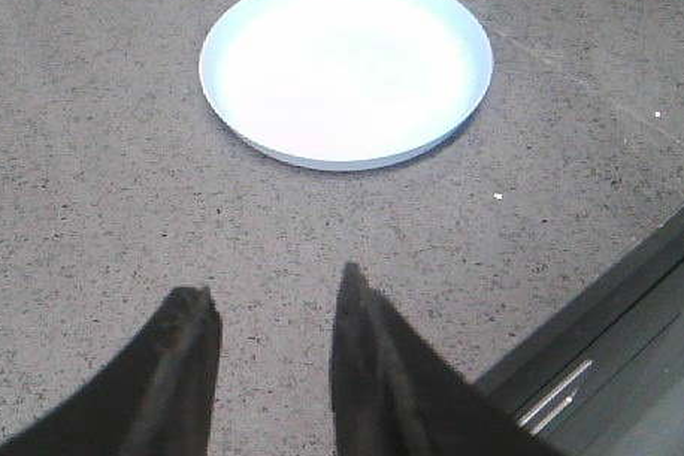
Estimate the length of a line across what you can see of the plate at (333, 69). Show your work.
True span: about 17.9 cm
Opposite edges: (200, 70), (490, 70)
Span in the image = 490 - 200 = 290 px
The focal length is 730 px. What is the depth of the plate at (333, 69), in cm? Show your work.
Depth = focal length * true span / span in the image = 730 * 17.9 / 290 = 45.1 cm
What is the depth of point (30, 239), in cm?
40.5
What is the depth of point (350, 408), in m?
0.110
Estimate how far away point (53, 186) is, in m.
0.431
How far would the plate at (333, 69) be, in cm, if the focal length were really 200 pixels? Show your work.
Depth = focal length * true span / span in the image = 200 * 17.9 / 290 = 12.3 cm
